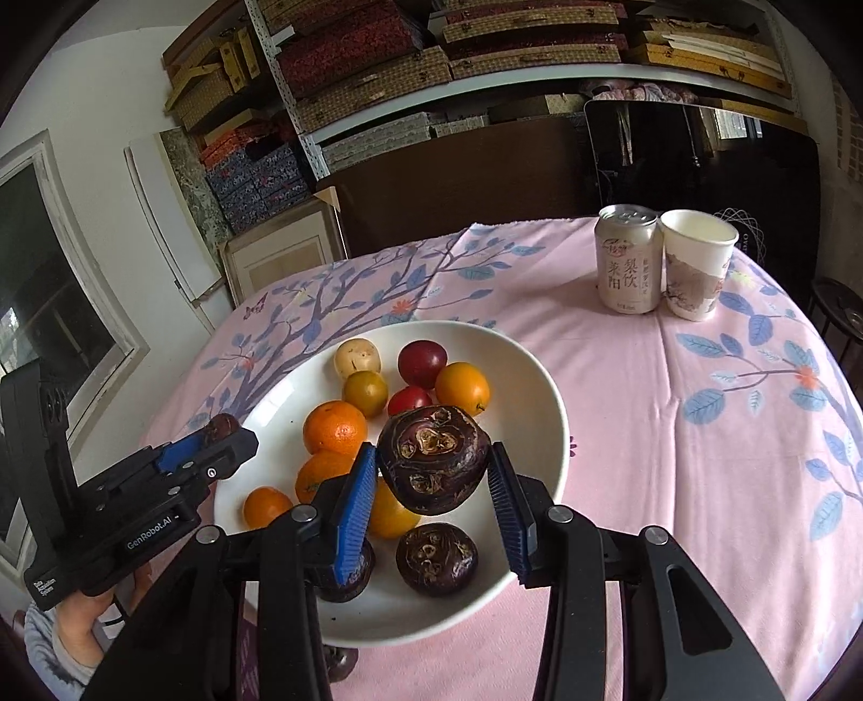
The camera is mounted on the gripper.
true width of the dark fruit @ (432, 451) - 4.0 centimeters
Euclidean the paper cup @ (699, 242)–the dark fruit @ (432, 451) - 24.8 centimeters
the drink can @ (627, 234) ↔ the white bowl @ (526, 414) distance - 17.0 centimeters
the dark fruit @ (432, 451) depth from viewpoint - 11.4 centimeters
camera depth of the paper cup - 18.0 centimeters
